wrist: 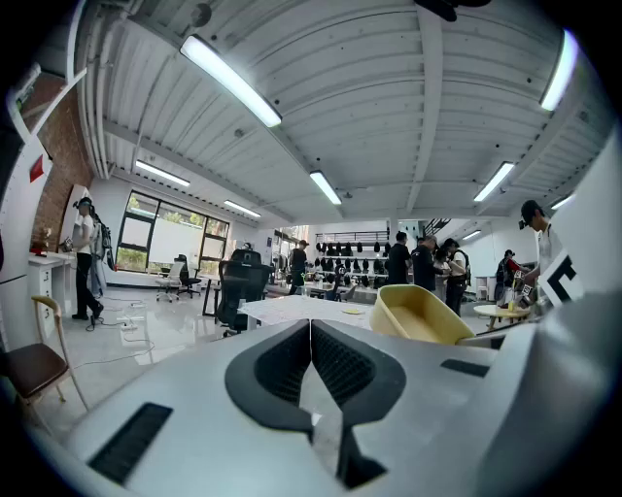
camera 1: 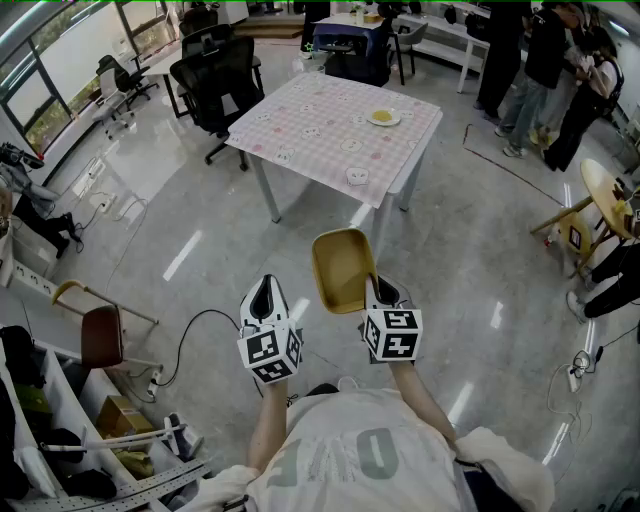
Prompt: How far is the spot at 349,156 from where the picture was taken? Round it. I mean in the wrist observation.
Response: around 7 feet

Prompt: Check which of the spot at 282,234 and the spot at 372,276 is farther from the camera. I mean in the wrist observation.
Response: the spot at 282,234

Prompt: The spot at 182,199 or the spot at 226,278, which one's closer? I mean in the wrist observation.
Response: the spot at 226,278

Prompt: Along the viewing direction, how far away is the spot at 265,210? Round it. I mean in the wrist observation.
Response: around 15 feet

